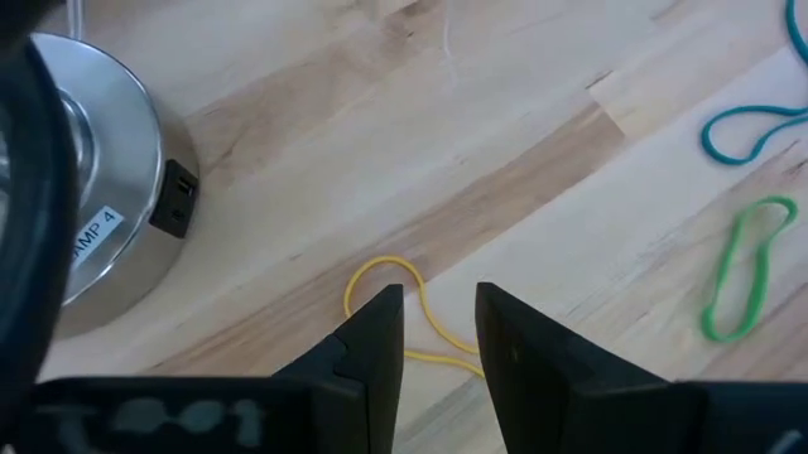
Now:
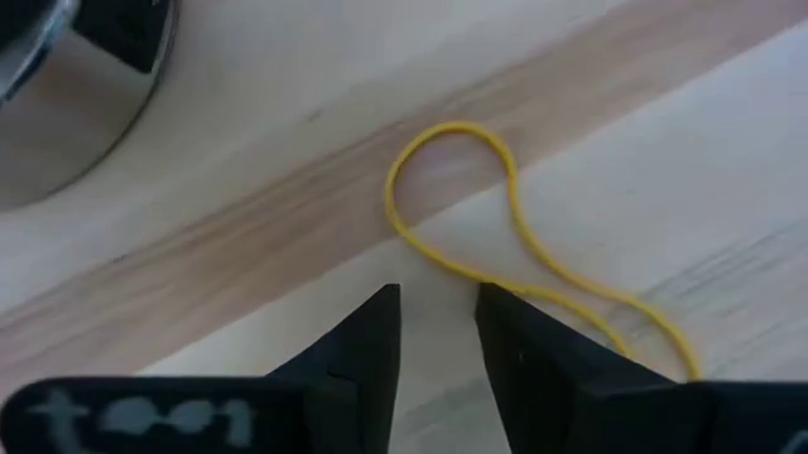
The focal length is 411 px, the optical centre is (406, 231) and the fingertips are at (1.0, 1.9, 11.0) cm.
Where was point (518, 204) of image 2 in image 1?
[426, 303]
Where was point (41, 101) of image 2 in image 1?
[124, 266]
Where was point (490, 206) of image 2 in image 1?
[410, 306]
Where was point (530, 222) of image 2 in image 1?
[435, 314]
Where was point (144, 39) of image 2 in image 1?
[183, 218]
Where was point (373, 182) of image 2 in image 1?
[335, 297]
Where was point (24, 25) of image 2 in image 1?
[123, 220]
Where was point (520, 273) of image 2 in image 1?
[434, 348]
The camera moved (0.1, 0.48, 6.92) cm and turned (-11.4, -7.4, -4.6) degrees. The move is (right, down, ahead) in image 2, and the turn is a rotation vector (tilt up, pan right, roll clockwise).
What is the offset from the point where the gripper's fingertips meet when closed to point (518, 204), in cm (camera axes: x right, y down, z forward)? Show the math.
Same point in image 1: (426, 303)
Lens distortion: small
Without the rotation = (426, 303) rotated by (11.4, 7.4, 4.6) degrees = (477, 224)
Disparity in x = 477 − 518 = -41 px
Pixels from centre = 477 − 406 = 71 px
Depth = (focal length × move right − pixels from centre × move ahead) / disparity = (411 × 0.1 − 71 × 6.92) / (-41) = (41.1 − 491.32) / (-41) = -450.22 / (-41) = 11.0 cm
Right of the camera = (x − centre x) × depth / focal length = (518 − 406) × 11.0 / 411 = 3.0 cm
Down from the camera = (y − centre y) × depth / focal length = (204 − 231) × 11.0 / 411 = -0.7 cm
Offset = (right, down, depth) − fingertips = (3.0, -0.7, 11.0) − (1.0, 1.9, 11.0) = (2.0, -2.6, 0.0) cm
Between the fingers? no
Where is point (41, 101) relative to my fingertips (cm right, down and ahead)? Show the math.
Same point in image 1: (124, 266)
Lens distortion: small
Without the rotation = (124, 266) rotated by (11.4, 7.4, 4.6) degrees = (196, 165)
Disparity in x = 196 − 41 = 155 px
Pixels from centre = 196 − 406 = -210 px
Depth = (focal length × move right − pixels from centre × move ahead) / disparity = (411 × 0.1 − (-210) × 6.92) / 155 = (41.1 − (-1453.2)) / 155 = 1494.3 / 155 = 9.6 cm
Right of the camera ≈ -8.7 cm
Down from the camera ≈ -3.1 cm
Offset = (right, down, depth) − fingertips = (-8.7, -3.1, 9.6) − (1.0, 1.9, 11.0) = (-9.7, -5.0, -1.4) cm
Between the fingers? no
